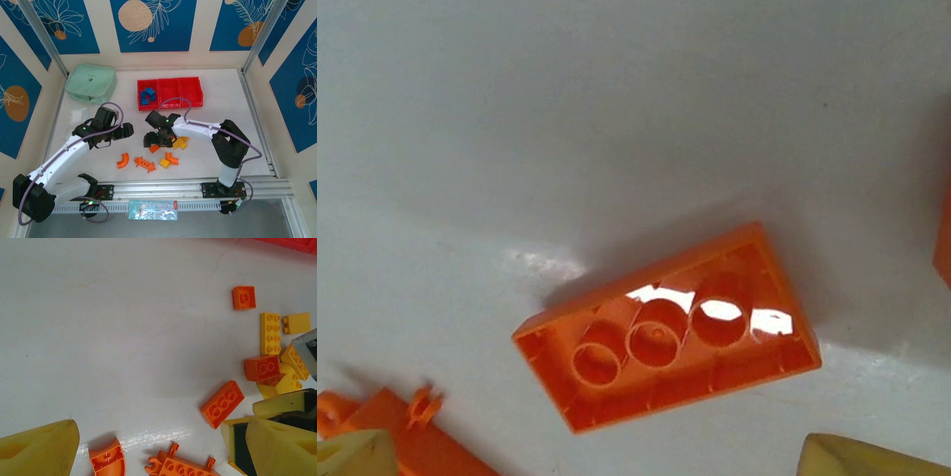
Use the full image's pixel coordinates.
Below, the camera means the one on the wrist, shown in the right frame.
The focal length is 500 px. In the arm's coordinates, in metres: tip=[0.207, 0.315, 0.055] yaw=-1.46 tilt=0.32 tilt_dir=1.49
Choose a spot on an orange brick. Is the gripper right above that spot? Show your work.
Orange brick: at (670, 342)
Where the gripper would land: (637, 369)
Gap right in the picture: about 0.008 m
Gap up in the picture: about 0.009 m
Picture right, in the arm's axes = (cos(yaw), sin(yaw)) = (cos(-1.46), sin(-1.46)) = (0.111, -0.994)
Picture up, in the arm's axes = (-sin(yaw), cos(yaw)) = (0.994, 0.111)
Move = gap right * picture right + gap up * picture up = 0.008 * (0.111, -0.994) + 0.009 * (0.994, 0.111) = (0.010, -0.007) m
New position = tip + move = (0.207, 0.315) + (0.010, -0.007) = (0.217, 0.308) m
Distance to move = sqrt(0.010^2 + (-0.007)^2) = 0.012 m
Lined up (within 0.02 m)? 0.012 < 0.02, so yes
